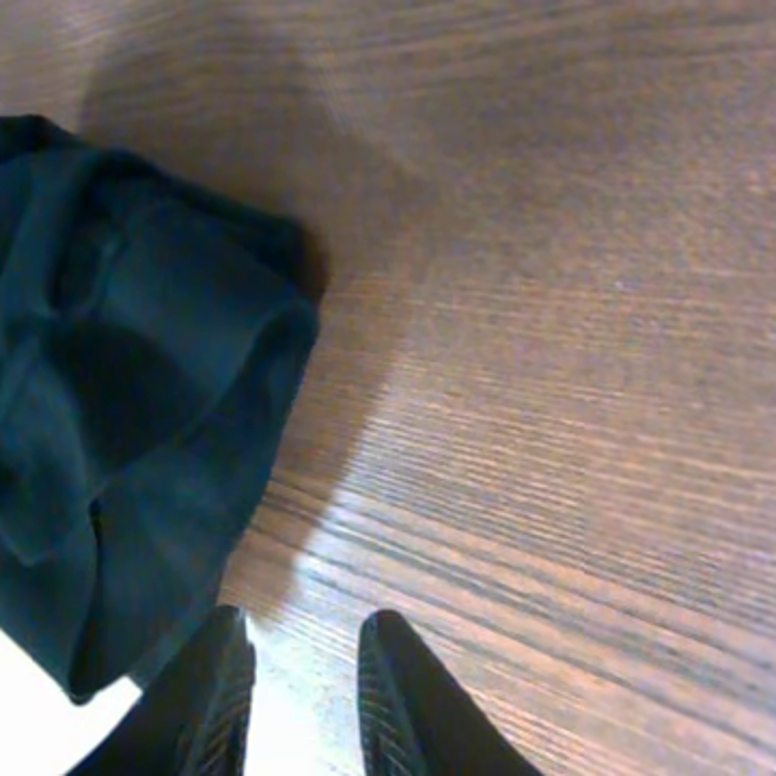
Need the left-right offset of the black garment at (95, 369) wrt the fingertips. left: 7.3 cm
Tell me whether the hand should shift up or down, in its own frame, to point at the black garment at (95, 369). down
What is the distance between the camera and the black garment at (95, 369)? 24.4 cm
